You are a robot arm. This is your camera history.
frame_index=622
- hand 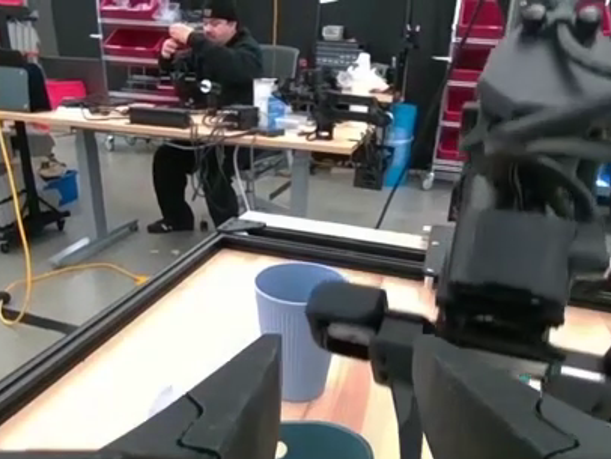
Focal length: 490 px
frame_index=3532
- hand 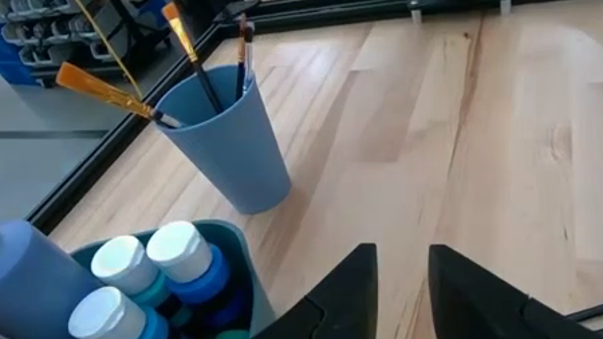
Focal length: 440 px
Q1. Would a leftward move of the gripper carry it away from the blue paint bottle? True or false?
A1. false

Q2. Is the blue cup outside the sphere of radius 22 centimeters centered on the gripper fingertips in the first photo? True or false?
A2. true

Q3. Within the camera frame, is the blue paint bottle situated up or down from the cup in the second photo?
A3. down

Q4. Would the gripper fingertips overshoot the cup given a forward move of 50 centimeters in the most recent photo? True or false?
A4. true

